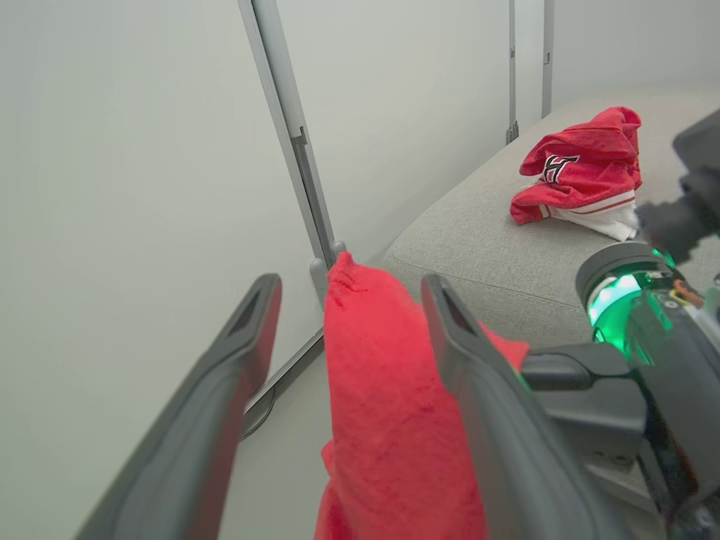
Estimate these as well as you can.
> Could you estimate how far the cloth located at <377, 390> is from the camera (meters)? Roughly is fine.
About 0.13 meters.
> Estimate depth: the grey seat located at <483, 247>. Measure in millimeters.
476 millimeters.
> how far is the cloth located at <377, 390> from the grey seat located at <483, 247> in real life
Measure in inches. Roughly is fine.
15 inches
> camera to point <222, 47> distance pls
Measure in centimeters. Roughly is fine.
That's 53 centimeters.
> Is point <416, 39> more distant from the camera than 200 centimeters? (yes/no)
No
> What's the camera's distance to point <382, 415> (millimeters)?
123 millimeters, roughly.
